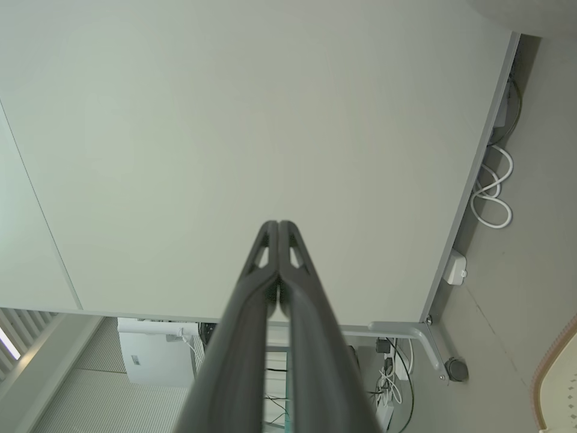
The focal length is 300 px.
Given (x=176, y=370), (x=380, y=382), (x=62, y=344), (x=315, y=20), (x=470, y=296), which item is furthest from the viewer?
(x=62, y=344)

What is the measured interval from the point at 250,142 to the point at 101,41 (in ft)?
1.23

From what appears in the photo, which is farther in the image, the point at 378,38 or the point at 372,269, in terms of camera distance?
the point at 372,269

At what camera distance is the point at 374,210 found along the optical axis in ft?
2.60

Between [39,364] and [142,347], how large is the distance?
210.9cm

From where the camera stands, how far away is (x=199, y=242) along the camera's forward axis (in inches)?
33.45

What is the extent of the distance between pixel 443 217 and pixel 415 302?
0.32 m

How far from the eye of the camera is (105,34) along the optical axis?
58.9cm

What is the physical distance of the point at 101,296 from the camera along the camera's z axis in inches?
38.07

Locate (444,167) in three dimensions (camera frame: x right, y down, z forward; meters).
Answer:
(0.385, -0.122, 0.729)

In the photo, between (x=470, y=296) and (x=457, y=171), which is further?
(x=470, y=296)

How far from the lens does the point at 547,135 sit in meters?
0.59

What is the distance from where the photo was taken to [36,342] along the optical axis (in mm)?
2528

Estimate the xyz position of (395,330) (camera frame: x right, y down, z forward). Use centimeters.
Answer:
(36.4, 38.7, 100.4)

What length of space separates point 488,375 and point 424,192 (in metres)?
0.50

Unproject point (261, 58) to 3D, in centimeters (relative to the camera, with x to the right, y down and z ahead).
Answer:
(-5.8, -33.4, 61.4)

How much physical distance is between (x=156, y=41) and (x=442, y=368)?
113.1 centimetres

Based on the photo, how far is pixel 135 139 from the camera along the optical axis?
700mm

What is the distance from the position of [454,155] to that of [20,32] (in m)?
1.02

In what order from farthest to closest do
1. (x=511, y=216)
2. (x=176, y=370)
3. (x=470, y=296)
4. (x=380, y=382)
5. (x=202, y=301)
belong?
(x=380, y=382), (x=176, y=370), (x=202, y=301), (x=470, y=296), (x=511, y=216)

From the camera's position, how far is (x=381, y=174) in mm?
741

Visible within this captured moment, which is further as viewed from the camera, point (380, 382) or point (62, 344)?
point (62, 344)

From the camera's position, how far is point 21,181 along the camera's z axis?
29.88 inches
